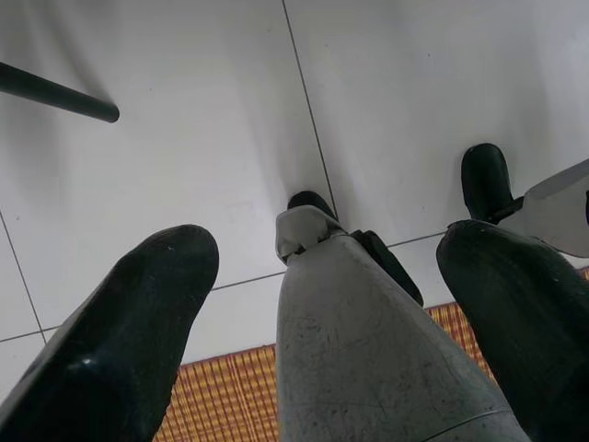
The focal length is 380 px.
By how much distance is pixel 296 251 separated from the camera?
12.62 inches

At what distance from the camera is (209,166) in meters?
0.602

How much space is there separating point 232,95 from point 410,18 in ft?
0.983

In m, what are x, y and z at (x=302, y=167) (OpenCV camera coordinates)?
(0.006, -0.084, 0.601)

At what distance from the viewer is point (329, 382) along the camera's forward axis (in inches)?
4.69

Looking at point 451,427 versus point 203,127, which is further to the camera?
point 203,127

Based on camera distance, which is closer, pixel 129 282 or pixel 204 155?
pixel 129 282

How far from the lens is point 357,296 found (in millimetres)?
151

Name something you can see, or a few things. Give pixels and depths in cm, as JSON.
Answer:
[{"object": "striped orange mat", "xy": [231, 397], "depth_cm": 68.5}]

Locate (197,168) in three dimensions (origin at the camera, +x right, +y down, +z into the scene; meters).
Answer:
(-0.163, -0.081, 0.603)

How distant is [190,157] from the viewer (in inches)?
23.66

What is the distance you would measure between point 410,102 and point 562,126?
0.788ft

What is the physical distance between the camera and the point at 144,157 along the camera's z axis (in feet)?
1.971

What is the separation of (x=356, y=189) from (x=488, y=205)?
205mm

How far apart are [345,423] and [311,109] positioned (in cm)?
53.9

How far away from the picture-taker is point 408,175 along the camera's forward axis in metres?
0.600

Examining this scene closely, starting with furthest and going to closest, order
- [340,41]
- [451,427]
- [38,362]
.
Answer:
1. [340,41]
2. [451,427]
3. [38,362]

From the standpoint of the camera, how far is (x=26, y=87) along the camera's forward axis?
15.96 inches
